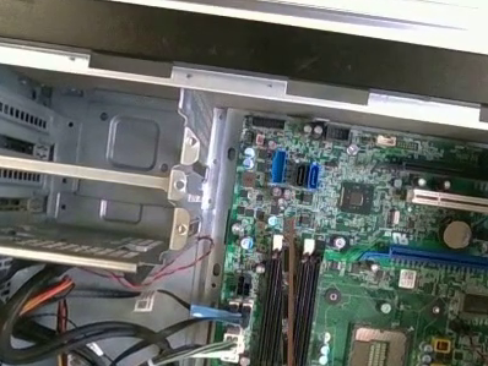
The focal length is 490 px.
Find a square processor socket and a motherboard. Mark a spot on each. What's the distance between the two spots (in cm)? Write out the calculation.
Square processor socket: at (377, 359), depth ≈ 34.9 cm
Motherboard: at (426, 242), depth ≈ 34.4 cm
Offset across the image ≈ 9.1 cm
Depth offset = 34.9 - 34.4 = 0.5 cm
Distance = √(offset across the image² + depth offset²) = √(9.1² + 0.5²) = 9.1 cm
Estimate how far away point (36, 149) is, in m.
0.319
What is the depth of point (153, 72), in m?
0.185
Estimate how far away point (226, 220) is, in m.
0.349
